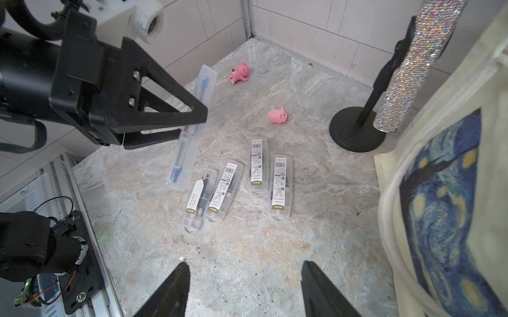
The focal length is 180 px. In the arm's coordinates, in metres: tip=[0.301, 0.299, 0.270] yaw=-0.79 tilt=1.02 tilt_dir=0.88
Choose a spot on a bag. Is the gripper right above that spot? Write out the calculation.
Bag: at (453, 164)
Going straight down, the gripper lands at: (269, 280)
Error right in the picture ≈ 0.198 m
Error up in the picture ≈ 0.091 m
Picture right, in the arm's axes = (cos(yaw), sin(yaw)) = (cos(-0.79), sin(-0.79)) = (0.704, -0.710)
Picture up, in the arm's axes = (-sin(yaw), cos(yaw)) = (0.710, 0.704)
Move = error right × picture right + error up × picture up = 0.198 × (0.704, -0.710) + 0.091 × (0.710, 0.704) = (0.204, -0.077) m
Target = tip + move = (0.301, 0.299) + (0.204, -0.077) = (0.505, 0.222) m
Distance to move = √(0.204² + (-0.077)²) = 0.218 m
Lined up (within 0.02 m)? 0.218 ≥ 0.02, so no
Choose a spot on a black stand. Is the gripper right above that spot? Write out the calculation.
Black stand: at (358, 131)
Going straight down, the gripper lands at: (269, 280)
Error right in the picture ≈ 0.210 m
Error up in the picture ≈ 0.265 m
Picture right, in the arm's axes = (cos(yaw), sin(yaw)) = (cos(-0.79), sin(-0.79)) = (0.704, -0.710)
Picture up, in the arm's axes = (-sin(yaw), cos(yaw)) = (0.710, 0.704)
Move = error right × picture right + error up × picture up = 0.210 × (0.704, -0.710) + 0.265 × (0.710, 0.704) = (0.336, 0.037) m
Target = tip + move = (0.301, 0.299) + (0.336, 0.037) = (0.637, 0.336) m
Distance to move = √(0.336² + 0.037²) = 0.338 m
Lined up (within 0.02 m)? 0.338 ≥ 0.02, so no
